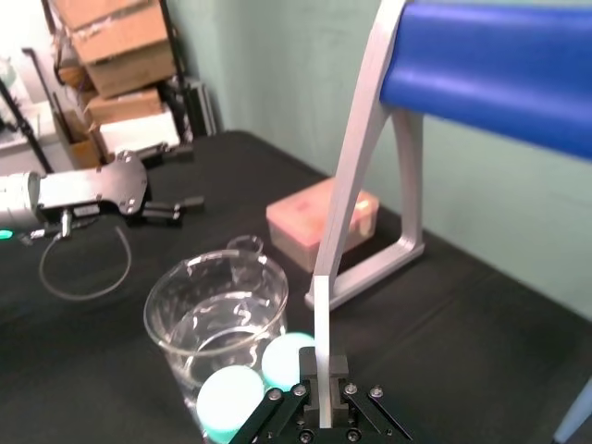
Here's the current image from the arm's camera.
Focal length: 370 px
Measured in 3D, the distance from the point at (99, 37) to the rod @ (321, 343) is 67.0 in.
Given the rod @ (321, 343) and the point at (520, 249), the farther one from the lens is the point at (520, 249).
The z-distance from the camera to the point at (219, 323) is 11.2 in.
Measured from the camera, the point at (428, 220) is 32.7 in away.
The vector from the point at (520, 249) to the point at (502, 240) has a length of 1.4 in.
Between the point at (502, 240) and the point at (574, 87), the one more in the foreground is the point at (574, 87).
